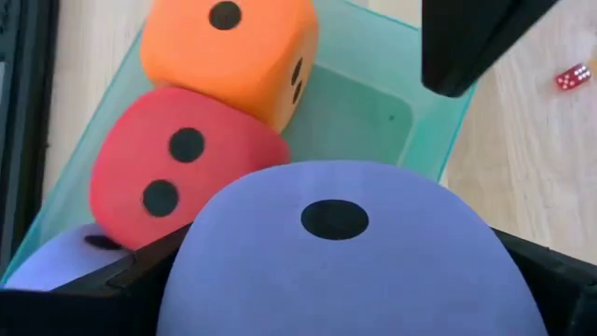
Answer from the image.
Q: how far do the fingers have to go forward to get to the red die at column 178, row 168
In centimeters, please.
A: 3.7
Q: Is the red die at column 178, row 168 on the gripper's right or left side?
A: left
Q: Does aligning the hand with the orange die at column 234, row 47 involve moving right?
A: no
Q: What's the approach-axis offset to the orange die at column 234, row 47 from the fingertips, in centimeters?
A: 6.4
